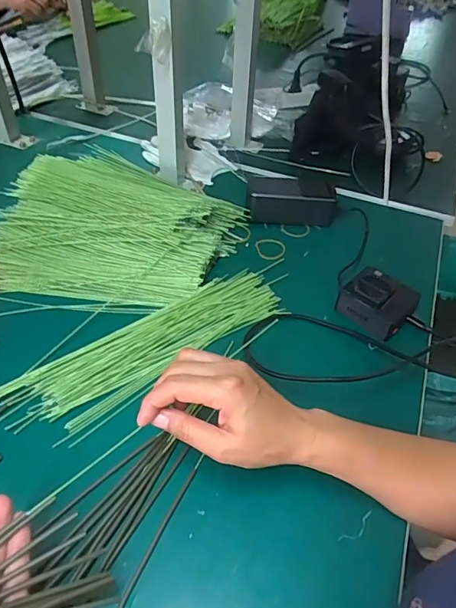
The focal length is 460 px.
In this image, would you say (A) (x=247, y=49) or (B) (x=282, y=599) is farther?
(A) (x=247, y=49)

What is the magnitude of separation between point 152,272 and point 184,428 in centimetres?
24.8

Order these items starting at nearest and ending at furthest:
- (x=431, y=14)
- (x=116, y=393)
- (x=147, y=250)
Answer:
(x=116, y=393) → (x=147, y=250) → (x=431, y=14)

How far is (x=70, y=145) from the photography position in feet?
2.498

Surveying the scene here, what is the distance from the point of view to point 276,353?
0.535 m

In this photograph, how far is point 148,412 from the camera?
14.37 inches

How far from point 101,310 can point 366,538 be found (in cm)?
36.8

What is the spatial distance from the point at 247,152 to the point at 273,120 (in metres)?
0.077

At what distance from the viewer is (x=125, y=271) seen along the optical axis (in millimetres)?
571

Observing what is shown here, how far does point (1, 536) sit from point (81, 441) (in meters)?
0.135

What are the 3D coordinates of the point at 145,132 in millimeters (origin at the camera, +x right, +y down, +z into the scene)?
(-147, -308, 828)

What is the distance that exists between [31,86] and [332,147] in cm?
56.8

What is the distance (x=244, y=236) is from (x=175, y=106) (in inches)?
7.91

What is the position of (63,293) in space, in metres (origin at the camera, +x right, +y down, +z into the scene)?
(-0.200, -0.013, 0.566)

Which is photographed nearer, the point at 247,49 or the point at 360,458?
the point at 360,458

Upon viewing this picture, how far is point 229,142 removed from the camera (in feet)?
2.677

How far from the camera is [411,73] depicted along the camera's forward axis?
108.1 cm

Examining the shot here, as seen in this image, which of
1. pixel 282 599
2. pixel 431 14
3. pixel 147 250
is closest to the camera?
pixel 282 599

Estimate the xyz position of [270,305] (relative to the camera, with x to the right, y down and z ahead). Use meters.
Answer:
(0.053, 0.002, 0.566)

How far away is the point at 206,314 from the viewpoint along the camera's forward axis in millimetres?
544

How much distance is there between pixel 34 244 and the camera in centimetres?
58.7

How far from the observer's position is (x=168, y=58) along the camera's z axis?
1.871ft
